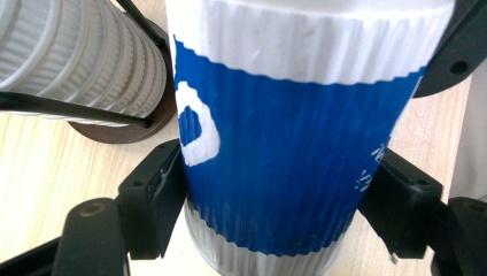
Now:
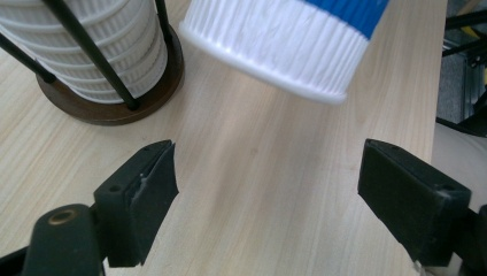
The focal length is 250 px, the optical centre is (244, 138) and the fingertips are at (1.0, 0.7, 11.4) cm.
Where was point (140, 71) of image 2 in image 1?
[143, 97]
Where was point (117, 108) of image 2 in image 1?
[134, 129]
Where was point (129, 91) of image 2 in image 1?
[138, 114]
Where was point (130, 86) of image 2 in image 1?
[138, 111]
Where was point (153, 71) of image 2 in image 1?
[154, 91]
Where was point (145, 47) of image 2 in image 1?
[139, 77]
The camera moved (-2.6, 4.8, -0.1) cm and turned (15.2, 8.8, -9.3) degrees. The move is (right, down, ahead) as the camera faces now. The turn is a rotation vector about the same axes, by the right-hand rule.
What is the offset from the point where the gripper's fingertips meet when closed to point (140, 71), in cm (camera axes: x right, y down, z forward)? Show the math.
Same point in image 1: (143, 97)
Lens distortion: small
Corrected for the turn = (143, 97) rotated by (-15.2, -8.8, 9.3) degrees = (100, 143)
Disparity in y = 143 - 71 = 72 px
Pixels from centre = 143 - 138 = 5 px
Depth = (focal length * move down - pixels from centre * move ahead) / disparity = (250 * 4.8 - 5 * (-0.1)) / 72 = (1200 - (-0.5)) / 72 = 1200.5 / 72 = 16.7 cm
Right of the camera = (x - centre x) * depth / focal length = (140 - 244) * 16.7 / 250 = -6.9 cm
Down from the camera = (y - centre y) * depth / focal length = (71 - 138) * 16.7 / 250 = -4.5 cm
From the fingertips = (right, down, depth) - fingertips = (-6.9, -4.5, 16.7) - (1.0, 0.7, 11.4) = (-7.9, -5.2, 5.3) cm
Between the fingers? no
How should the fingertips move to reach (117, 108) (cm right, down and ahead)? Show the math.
Same point in image 1: (134, 129)
Lens distortion: small
Corrected for the turn = (134, 129) rotated by (-15.2, -8.8, 9.3) degrees = (80, 175)
Disparity in y = 175 - 108 = 67 px
Pixels from centre = 175 - 138 = 37 px
Depth = (focal length * move down - pixels from centre * move ahead) / disparity = (250 * 4.8 - 37 * (-0.1)) / 67 = (1200 - (-3.7)) / 67 = 1203.7 / 67 = 18.0 cm
Right of the camera = (x - centre x) * depth / focal length = (117 - 244) * 18.0 / 250 = -9.1 cm
Down from the camera = (y - centre y) * depth / focal length = (108 - 138) * 18.0 / 250 = -2.2 cm
From the fingertips = (right, down, depth) - fingertips = (-9.1, -2.2, 18.0) - (1.0, 0.7, 11.4) = (-10.1, -2.9, 6.6) cm
Between the fingers? no
